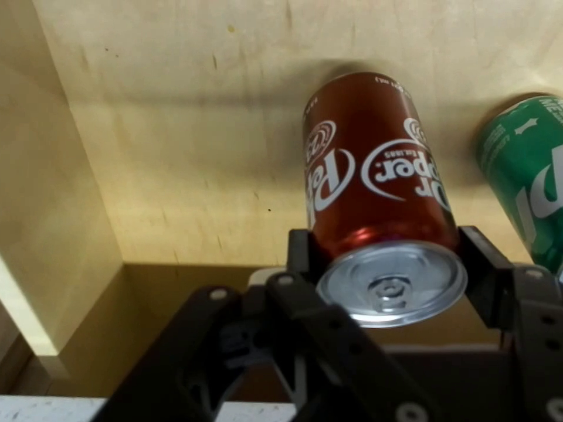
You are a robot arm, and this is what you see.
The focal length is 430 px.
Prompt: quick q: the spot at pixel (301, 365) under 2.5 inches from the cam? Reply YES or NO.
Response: NO

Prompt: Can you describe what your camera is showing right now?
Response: A black gripper is around an upside-down dark red Dr Pepper can, with a green can partly visible to the right, against pale wood.

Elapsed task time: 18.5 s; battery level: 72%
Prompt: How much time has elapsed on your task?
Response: 18.5 s

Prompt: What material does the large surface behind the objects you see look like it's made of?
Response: It looks like pale, light-coloured wood with visible grain.

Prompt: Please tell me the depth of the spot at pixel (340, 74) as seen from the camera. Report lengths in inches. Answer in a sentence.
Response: I'd say 8.9 inches.

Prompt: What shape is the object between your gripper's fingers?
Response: A cylinder

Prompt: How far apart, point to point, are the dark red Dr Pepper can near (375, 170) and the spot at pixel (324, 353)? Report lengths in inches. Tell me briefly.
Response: roughly 3.5 inches

